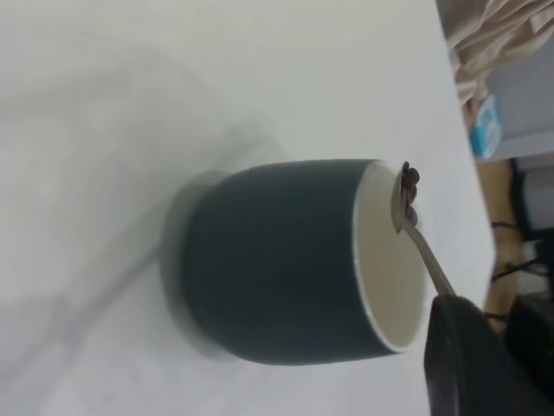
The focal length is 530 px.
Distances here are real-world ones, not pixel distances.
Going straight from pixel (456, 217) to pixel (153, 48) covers 48.6 centimetres.
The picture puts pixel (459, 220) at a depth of 64.8 centimetres.
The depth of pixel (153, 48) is 24.6 centimetres.
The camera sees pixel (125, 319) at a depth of 21.4 centimetres.
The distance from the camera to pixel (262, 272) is 21.0 centimetres.
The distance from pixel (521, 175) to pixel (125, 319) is 326.8 centimetres.
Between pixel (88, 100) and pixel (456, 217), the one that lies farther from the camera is pixel (456, 217).
